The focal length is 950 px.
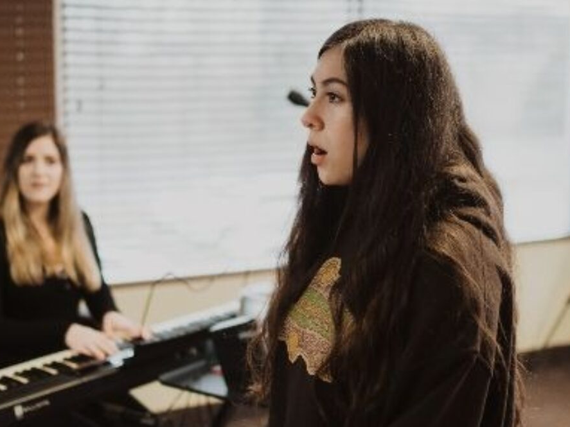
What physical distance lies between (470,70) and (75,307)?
2215 mm

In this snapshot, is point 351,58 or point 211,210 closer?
point 351,58

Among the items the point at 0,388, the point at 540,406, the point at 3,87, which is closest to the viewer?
the point at 0,388

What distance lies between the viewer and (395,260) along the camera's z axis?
47.6 inches

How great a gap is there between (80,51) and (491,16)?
1.90 metres

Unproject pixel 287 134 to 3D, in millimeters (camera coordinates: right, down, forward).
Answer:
(10, -320, 3854)

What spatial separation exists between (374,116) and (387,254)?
0.19 metres

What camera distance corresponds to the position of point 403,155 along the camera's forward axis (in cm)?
126

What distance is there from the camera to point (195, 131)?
3.65m

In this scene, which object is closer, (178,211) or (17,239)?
(17,239)

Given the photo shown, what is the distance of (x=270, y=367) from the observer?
1474 mm

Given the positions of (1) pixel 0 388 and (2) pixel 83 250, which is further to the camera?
(2) pixel 83 250

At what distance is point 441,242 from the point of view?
1.19 m

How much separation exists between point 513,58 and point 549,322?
4.11 feet

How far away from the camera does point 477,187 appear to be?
126 cm

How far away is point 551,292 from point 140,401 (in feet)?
7.25

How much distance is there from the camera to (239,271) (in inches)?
148

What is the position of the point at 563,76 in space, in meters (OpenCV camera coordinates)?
(1.32, -0.65, 4.53)

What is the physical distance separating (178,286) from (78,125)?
71 centimetres

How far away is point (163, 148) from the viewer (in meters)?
3.59

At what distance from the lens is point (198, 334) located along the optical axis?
259 centimetres

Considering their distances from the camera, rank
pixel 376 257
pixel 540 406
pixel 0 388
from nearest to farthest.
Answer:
pixel 376 257 → pixel 0 388 → pixel 540 406

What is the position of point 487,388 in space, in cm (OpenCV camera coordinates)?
(25, 22, 120)
